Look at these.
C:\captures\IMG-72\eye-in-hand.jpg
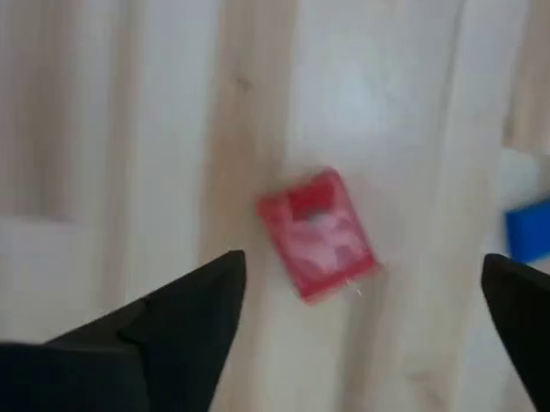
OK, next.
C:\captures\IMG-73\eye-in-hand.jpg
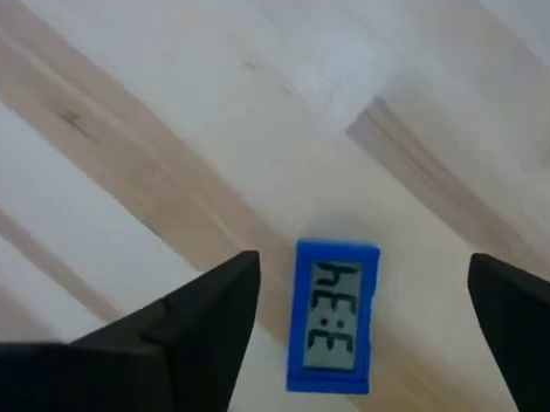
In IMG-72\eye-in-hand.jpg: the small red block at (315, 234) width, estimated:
4 cm
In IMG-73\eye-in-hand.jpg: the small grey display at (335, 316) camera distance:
16 cm
